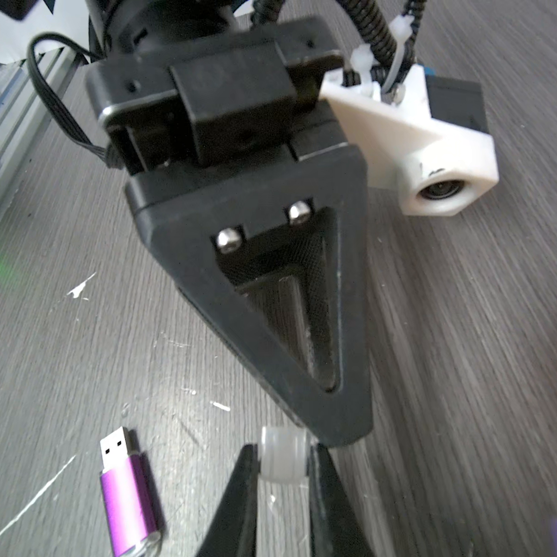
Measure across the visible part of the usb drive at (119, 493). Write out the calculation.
True span ≈ 1.8 cm
Endpoints: (103, 497), (147, 488)
Apparent span = √((147 − 103)² + (497 − 488)²) = 45 px
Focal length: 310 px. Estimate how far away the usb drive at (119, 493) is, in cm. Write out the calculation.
Depth = focal length × true span / apparent span = 310 × 1.8 / 45 = 12.4 cm
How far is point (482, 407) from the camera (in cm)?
12.4
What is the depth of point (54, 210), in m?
0.254
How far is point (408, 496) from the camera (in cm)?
11.5
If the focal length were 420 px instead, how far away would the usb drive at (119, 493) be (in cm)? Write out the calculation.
Depth = focal length × true span / apparent span = 420 × 1.8 / 45 = 16.8 cm
